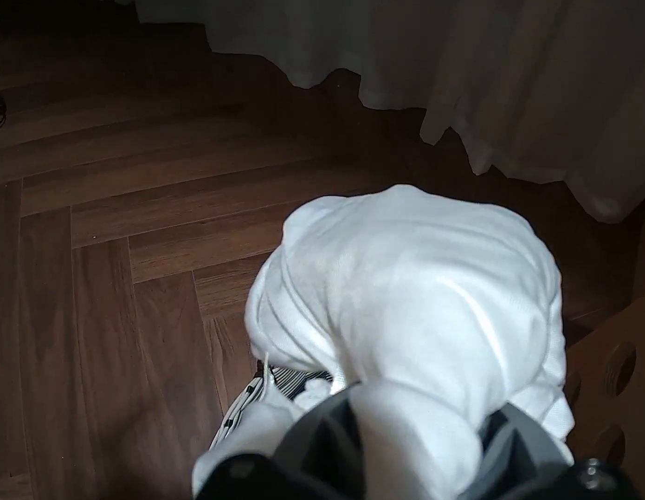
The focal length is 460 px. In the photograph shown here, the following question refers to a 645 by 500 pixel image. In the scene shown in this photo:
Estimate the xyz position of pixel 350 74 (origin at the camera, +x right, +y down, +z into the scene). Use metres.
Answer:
(0.063, -0.461, 1.181)

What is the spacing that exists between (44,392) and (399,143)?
0.861 metres

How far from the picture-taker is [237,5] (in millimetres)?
1090

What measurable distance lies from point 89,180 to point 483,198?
841mm

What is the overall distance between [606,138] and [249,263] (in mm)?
800

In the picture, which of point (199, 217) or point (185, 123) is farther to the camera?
point (185, 123)

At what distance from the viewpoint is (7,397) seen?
748mm

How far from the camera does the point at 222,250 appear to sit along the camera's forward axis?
0.900 m

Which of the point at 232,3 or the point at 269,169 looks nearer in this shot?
the point at 269,169

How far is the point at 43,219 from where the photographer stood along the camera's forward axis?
92.2cm

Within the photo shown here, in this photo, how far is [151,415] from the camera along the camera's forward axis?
747mm

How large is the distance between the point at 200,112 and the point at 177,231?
327mm

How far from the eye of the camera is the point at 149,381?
2.539ft

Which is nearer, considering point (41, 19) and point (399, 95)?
point (399, 95)

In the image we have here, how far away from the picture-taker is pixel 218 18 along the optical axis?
112.5 centimetres

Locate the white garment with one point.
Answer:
(411, 300)

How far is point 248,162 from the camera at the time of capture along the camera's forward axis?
1014 millimetres

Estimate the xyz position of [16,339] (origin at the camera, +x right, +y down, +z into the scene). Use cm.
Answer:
(-53.7, 15.3, 79.9)
